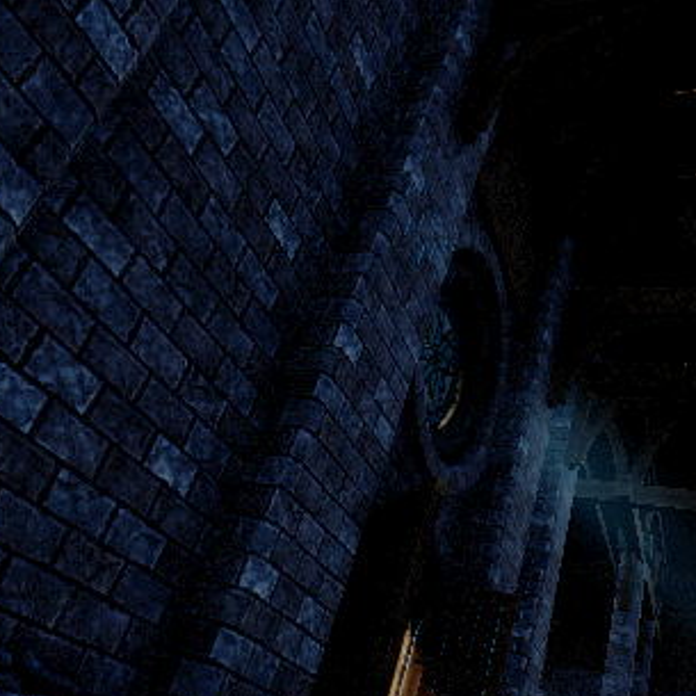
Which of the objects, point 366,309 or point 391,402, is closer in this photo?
point 366,309

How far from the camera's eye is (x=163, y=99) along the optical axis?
344 centimetres

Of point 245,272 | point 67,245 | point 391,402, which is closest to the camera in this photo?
point 67,245

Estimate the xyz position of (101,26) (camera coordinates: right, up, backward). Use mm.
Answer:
(-888, 1149, -2758)

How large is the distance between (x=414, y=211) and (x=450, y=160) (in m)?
0.82

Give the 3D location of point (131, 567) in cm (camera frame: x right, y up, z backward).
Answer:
(-98, -101, -328)

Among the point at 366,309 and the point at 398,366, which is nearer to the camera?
the point at 366,309

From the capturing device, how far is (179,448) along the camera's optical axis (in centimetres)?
355

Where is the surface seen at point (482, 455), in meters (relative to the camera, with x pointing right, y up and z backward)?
(1.41, -1.14, -7.50)

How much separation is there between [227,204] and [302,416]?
120 centimetres

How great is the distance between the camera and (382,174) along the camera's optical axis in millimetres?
5147

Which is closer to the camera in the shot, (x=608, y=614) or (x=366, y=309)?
(x=366, y=309)

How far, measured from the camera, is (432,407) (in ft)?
23.5

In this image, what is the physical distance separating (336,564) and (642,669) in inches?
644

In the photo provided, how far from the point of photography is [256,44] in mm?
4051

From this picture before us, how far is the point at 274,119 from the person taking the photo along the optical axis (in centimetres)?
421

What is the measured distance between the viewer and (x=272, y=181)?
420cm

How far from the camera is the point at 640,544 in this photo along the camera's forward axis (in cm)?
1452

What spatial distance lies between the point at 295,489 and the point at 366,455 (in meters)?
0.82

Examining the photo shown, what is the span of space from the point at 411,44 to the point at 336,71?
126cm

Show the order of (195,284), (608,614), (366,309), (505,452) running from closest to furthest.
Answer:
(195,284), (366,309), (505,452), (608,614)

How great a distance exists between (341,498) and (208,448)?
3.28ft

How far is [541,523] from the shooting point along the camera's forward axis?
30.7 ft
